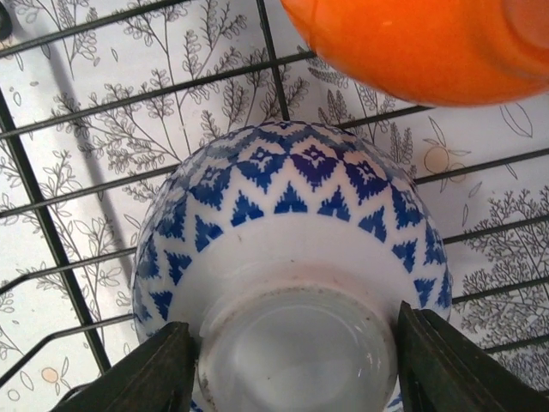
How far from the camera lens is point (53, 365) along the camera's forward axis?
181 millimetres

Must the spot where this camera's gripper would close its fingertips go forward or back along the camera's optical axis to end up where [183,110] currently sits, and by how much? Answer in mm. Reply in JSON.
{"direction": "forward", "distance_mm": 58}

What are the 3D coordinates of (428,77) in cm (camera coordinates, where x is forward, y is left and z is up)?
(8.7, -3.7, 3.1)

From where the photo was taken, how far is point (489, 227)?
162 mm

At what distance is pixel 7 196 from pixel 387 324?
166 mm

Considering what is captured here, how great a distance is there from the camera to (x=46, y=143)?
6.20 inches

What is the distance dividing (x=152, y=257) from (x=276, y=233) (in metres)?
0.037

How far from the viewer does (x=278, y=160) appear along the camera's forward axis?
0.098 metres

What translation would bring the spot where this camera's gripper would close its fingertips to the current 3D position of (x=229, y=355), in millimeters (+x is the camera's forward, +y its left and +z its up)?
(-12, 15, 1)

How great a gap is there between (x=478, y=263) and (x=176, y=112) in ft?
0.490

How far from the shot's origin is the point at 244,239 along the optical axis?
0.291 feet

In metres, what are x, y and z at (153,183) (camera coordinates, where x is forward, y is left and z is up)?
(0.161, 0.052, 0.010)

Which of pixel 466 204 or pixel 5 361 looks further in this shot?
pixel 5 361

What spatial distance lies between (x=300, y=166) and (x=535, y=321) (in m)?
0.155

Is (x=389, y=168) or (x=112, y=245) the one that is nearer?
(x=389, y=168)

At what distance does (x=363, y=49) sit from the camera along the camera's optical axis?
3.58 inches

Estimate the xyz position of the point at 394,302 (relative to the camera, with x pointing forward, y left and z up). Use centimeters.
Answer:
(9.0, -3.0, -2.4)

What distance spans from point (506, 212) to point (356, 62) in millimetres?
111

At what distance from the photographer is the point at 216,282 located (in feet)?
0.287

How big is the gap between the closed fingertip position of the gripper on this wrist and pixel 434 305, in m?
0.044

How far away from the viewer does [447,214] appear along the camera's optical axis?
0.161m

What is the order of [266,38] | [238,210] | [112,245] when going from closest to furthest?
1. [238,210]
2. [266,38]
3. [112,245]

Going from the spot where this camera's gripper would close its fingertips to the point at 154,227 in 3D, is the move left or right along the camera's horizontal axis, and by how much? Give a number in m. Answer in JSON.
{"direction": "left", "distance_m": 0.038}

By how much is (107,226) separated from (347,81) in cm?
12.1

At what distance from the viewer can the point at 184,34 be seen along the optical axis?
147 millimetres

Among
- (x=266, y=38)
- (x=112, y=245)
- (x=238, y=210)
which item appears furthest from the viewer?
(x=112, y=245)

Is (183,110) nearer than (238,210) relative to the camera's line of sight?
No
